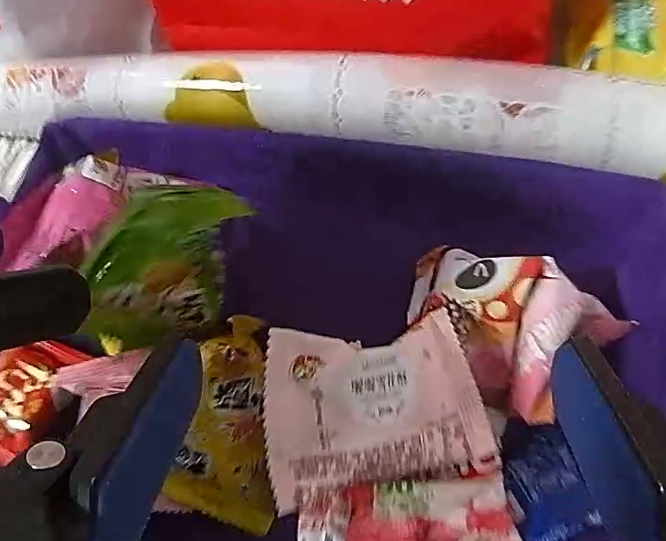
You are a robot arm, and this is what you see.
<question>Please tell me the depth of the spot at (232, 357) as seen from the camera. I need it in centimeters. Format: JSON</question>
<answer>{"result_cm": 19.0}</answer>
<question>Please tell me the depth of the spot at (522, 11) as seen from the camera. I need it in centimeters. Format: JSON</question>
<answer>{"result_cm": 23.1}</answer>
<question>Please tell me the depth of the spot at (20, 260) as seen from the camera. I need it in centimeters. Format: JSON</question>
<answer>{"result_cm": 22.9}</answer>
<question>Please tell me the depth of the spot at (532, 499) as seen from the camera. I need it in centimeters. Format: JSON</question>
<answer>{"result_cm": 18.0}</answer>
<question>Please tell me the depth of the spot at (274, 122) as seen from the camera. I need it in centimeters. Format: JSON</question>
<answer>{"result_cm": 26.0}</answer>
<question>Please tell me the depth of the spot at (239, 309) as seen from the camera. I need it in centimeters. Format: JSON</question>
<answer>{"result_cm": 26.0}</answer>
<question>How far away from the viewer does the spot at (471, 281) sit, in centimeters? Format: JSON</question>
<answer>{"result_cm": 19.6}</answer>
